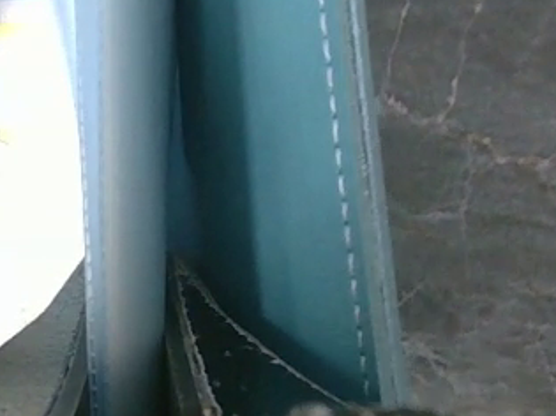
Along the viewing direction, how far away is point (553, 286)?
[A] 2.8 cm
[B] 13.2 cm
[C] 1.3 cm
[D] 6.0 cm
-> B
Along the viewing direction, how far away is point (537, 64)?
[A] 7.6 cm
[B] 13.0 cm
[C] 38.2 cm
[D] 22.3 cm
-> B
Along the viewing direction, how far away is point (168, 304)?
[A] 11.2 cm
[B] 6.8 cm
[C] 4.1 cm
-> A
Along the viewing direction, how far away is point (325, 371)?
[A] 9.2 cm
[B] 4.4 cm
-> A
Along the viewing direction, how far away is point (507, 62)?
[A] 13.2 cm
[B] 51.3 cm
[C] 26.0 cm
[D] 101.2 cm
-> A
